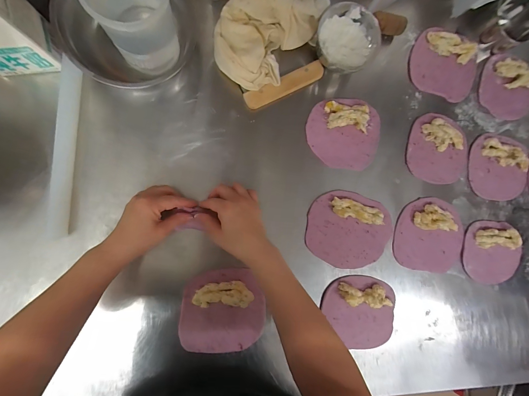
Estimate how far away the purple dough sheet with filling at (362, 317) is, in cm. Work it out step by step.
Edges: (320, 307), (394, 307)
Physical size ≈ 13.7 cm
Size in pixels = 394 − 320 = 74 px
Focal length ≈ 250 px
Depth = focal length × physical size ÷ size in pixels = 250 × 13.7 ÷ 74 = 46.3 cm
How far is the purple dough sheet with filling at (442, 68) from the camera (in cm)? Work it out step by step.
Edges: (410, 51), (475, 76)
Physical size ≈ 13.5 cm
Size in pixels = √((475 − 410)² + (76 − 51)²) = 70 px
Depth = focal length × physical size ÷ size in pixels = 250 × 13.5 ÷ 70 = 48.2 cm
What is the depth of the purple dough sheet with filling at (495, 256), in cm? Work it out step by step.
Edges: (492, 220), (492, 284)
Physical size ≈ 13.1 cm
Size in pixels = 284 − 220 = 64 px
Depth = focal length × physical size ÷ size in pixels = 250 × 13.1 ÷ 64 = 51.2 cm
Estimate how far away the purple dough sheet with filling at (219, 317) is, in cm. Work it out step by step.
Edges: (180, 311), (266, 311)
Physical size ≈ 14.7 cm
Size in pixels = 266 − 180 = 86 px
Depth = focal length × physical size ÷ size in pixels = 250 × 14.7 ÷ 86 = 42.7 cm
